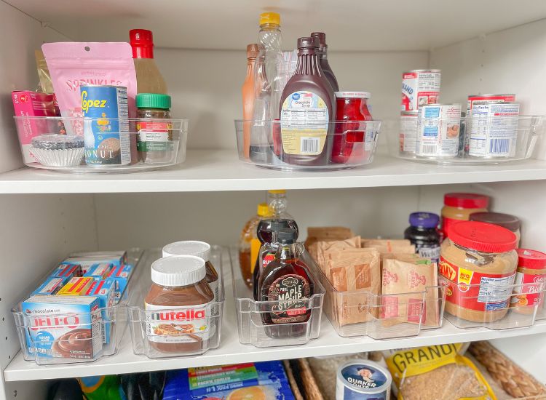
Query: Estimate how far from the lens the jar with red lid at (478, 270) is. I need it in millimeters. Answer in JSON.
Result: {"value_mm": 905}
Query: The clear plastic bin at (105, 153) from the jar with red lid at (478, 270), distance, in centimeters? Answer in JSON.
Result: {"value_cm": 58.9}
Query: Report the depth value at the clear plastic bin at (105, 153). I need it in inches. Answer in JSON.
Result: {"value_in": 32.9}
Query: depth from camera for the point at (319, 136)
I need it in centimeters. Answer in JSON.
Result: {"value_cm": 85.9}
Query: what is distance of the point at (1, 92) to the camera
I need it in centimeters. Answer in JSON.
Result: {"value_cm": 84.1}
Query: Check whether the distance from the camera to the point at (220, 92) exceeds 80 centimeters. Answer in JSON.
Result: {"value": true}
